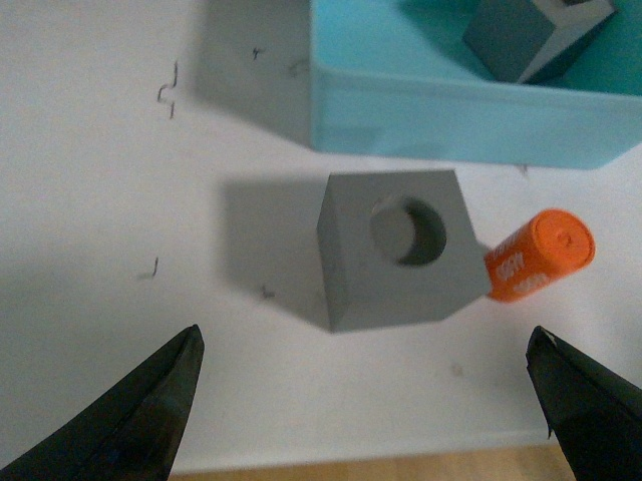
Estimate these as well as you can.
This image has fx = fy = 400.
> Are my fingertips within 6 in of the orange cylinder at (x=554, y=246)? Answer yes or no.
No
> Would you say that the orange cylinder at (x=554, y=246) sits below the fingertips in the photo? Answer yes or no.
No
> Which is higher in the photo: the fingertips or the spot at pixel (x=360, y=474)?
The fingertips
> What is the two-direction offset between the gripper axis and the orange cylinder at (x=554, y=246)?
5.6 in to the right and 2.3 in down
